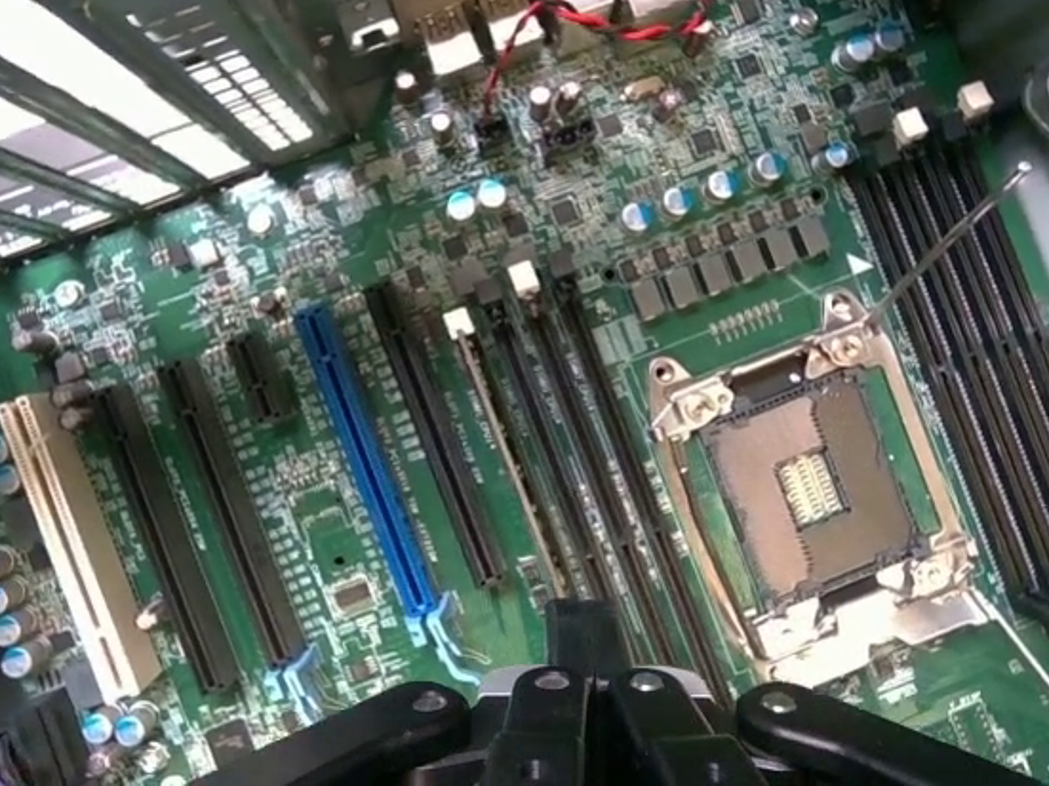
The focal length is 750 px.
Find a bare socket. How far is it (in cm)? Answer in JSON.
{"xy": [808, 491], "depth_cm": 22.0}
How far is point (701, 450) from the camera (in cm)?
21.9
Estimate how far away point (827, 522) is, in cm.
21.8
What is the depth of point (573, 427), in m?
0.21
